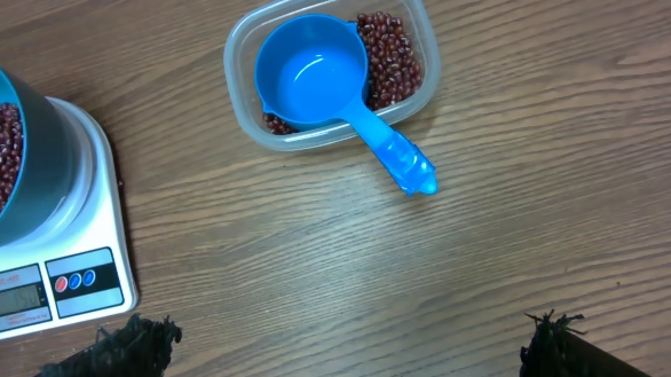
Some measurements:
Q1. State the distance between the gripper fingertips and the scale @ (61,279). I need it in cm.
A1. About 36.8 cm.

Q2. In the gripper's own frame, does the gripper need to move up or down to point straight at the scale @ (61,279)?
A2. Move down.

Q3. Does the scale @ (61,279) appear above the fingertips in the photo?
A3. Yes.

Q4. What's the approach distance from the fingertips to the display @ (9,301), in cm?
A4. Something like 20.4 cm.

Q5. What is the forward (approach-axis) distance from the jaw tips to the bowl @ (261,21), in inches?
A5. Around 9.9 in to go.

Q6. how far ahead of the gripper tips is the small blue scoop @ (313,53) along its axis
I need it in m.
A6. That'd be 0.270 m.

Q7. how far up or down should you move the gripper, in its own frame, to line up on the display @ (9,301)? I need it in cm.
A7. Shift 15.7 cm down.

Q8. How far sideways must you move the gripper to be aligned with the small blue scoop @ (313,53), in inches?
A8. Looks like 1.4 in to the left.

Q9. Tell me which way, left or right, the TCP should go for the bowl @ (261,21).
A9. Left.

